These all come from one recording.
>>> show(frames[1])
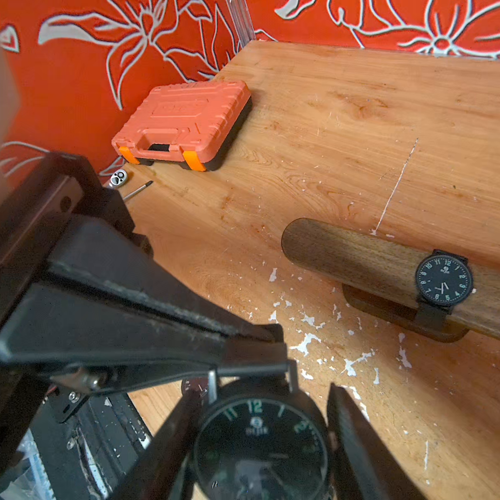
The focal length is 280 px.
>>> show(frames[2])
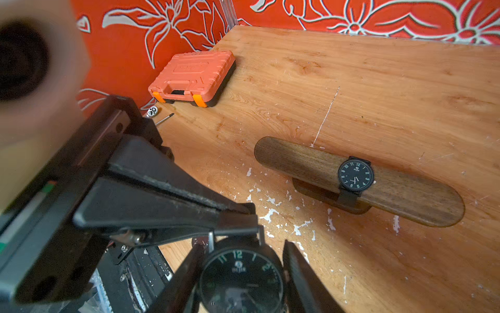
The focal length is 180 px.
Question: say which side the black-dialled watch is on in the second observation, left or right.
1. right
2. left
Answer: 1.

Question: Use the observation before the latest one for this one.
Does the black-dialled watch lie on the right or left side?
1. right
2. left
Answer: 1.

